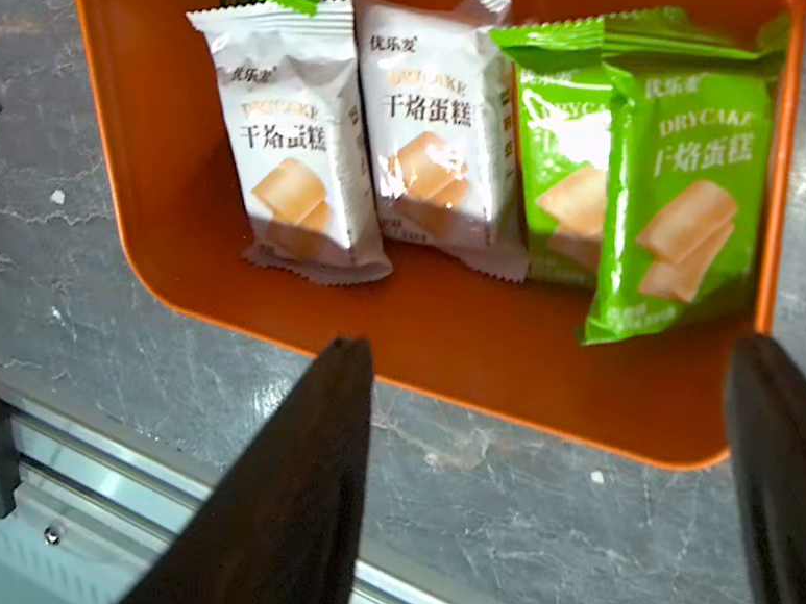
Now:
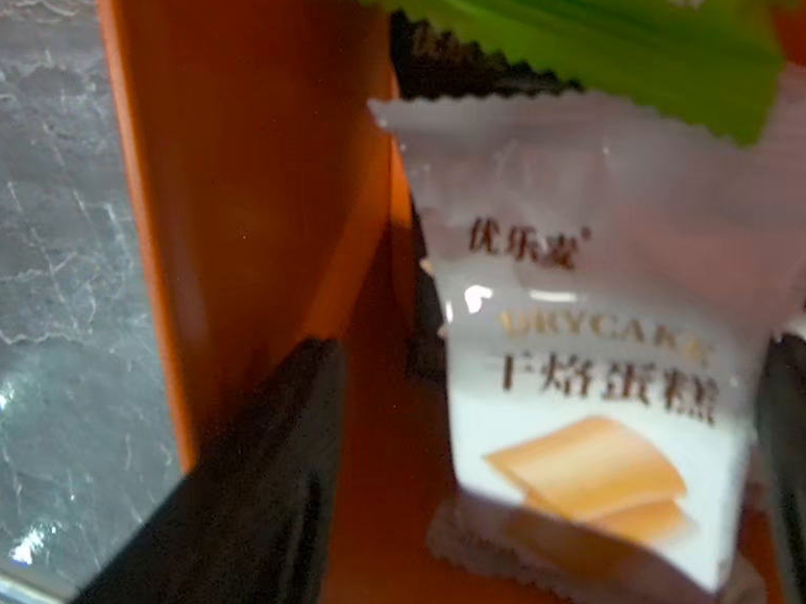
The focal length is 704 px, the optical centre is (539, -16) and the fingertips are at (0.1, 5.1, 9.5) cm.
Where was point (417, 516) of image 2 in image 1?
[241, 244]
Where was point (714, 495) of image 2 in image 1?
[337, 192]
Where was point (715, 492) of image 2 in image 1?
[337, 190]
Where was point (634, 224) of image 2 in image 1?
[289, 60]
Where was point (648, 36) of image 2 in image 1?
out of view
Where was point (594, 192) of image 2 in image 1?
[274, 47]
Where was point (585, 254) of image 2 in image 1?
[273, 76]
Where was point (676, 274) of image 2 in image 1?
[307, 80]
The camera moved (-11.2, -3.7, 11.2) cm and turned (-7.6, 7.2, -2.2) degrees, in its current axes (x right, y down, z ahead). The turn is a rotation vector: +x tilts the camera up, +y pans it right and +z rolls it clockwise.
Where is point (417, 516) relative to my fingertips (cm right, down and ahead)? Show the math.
Same point in image 1: (241, 244)
Lens distortion: small
Corrected for the turn = (241, 244) rotated by (7.6, -7.2, 2.2) degrees = (136, 142)
Parallax in y = 142 − 516 = -374 px
Pixels from centre = 142 − (-16) = 158 px
Depth = (focal length × move down − pixels from centre × move ahead) / parallax = (704 × (-3.7) − 158 × 11.2) / (-374) = (-2604.8 − 1769.6) / (-374) = -4374.4 / (-374) = 11.7 cm
Right of the camera ≈ -2.0 cm
Down from the camera ≈ 8.3 cm
Offset = (right, down, depth) − fingertips = (-2.0, 8.3, 11.7) − (0.1, 5.1, 9.5) = (-2.1, 3.2, 2.2) cm
Between the fingers? no
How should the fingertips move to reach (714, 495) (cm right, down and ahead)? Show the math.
Same point in image 1: (337, 192)
Lens distortion: small
Corrected for the turn = (337, 192) rotated by (7.6, -7.2, 2.2) degrees = (238, 91)
Parallax in x = 238 − 714 = -476 px
Pixels from centre = 238 − 539 = -301 px
Depth = (focal length × move right − pixels from centre × move ahead) / parallax = (704 × (-11.2) − (-301) × 11.2) / (-476) = (-7884.8 − (-3371.2)) / (-476) = -4513.6 / (-476) = 9.5 cm
Right of the camera ≈ 2.4 cm
Down from the camera ≈ 6.4 cm
Offset = (right, down, depth) − fingertips = (2.4, 6.4, 9.5) − (0.1, 5.1, 9.5) = (2.3, 1.3, 0.0) cm
Between the fingers? maybe
